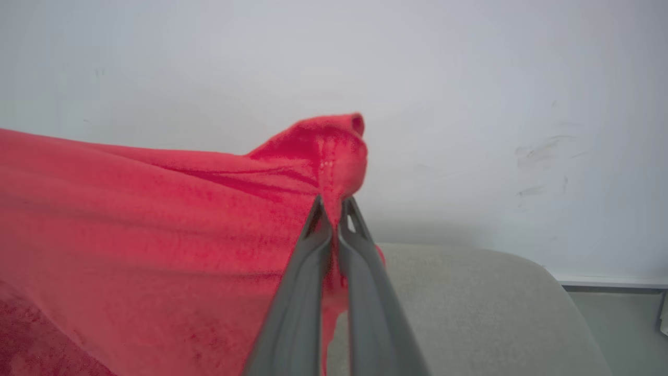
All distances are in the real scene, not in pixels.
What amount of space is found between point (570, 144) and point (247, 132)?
0.559 m

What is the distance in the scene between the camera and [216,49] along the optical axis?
373 mm

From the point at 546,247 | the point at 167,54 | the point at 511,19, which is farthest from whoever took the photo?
the point at 546,247

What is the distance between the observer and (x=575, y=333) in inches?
12.26

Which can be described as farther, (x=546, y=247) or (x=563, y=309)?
(x=546, y=247)

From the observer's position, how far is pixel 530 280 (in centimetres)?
37.2

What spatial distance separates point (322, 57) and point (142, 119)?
1.141ft

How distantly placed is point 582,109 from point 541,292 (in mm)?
289

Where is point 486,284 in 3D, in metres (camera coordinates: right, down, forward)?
(0.222, 0.147, 0.363)

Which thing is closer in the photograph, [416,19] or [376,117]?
[416,19]

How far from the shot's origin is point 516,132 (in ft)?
1.367

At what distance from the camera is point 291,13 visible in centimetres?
34.0

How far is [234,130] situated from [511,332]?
51.0 centimetres

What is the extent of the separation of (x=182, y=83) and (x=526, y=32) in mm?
509

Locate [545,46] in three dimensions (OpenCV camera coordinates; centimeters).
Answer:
(29.2, -18.8, 33.8)

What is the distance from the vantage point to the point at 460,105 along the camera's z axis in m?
0.397

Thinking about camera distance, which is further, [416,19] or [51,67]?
[51,67]

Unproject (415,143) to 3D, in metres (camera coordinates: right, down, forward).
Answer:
(0.144, -0.070, 0.446)

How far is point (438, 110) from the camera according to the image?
0.406 metres

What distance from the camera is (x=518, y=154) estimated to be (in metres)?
0.441

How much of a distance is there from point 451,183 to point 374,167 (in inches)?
6.06

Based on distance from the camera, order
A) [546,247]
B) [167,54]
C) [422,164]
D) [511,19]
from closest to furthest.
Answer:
[511,19] < [167,54] < [422,164] < [546,247]

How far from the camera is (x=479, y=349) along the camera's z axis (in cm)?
29.5
